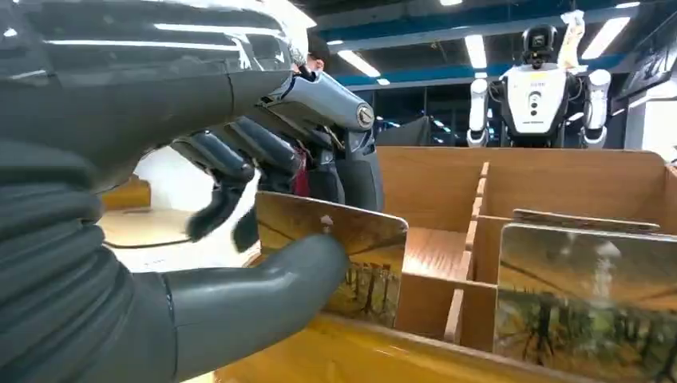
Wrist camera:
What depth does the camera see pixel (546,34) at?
Maybe 184.0 cm.
